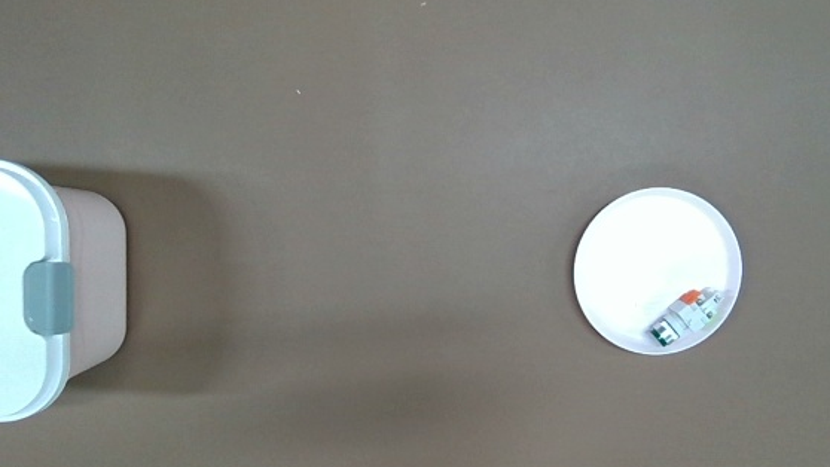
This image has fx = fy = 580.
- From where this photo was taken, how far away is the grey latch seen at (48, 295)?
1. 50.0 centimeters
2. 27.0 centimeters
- 1
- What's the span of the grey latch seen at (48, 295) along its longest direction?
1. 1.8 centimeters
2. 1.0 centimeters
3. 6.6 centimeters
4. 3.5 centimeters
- 3
